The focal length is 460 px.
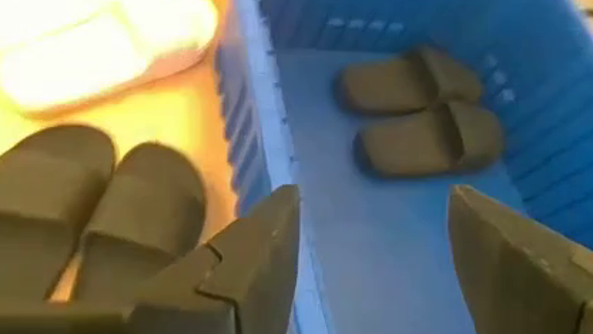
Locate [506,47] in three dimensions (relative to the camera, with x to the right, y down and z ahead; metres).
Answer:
(0.303, -0.171, 0.627)

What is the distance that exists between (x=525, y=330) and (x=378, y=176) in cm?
50.8

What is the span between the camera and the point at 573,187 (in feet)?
1.79

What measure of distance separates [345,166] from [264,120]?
253mm

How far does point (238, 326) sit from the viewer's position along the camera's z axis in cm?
6.3

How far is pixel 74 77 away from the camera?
0.50 m

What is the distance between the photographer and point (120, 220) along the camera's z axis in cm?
41.7

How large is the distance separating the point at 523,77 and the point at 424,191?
217 mm

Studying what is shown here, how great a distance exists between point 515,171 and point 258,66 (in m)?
0.45

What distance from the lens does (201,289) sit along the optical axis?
0.209 feet

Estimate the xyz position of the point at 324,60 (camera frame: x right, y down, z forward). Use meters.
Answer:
(0.040, -0.149, 0.634)

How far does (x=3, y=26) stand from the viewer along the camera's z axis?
49.9 cm

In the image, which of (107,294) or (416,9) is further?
(416,9)

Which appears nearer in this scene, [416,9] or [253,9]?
[253,9]

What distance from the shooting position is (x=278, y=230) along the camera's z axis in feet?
0.27

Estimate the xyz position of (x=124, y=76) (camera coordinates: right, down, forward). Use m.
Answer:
(-0.186, -0.100, 0.514)

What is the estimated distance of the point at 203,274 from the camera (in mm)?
67

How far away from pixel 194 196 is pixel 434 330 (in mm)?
295

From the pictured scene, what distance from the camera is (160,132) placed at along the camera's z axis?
1.715 feet

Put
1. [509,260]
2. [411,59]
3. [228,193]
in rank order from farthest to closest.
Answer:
[411,59], [228,193], [509,260]

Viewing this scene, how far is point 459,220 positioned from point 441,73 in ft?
1.82

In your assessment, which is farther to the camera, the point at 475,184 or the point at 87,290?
the point at 475,184

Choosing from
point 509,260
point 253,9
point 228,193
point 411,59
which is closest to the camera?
point 509,260
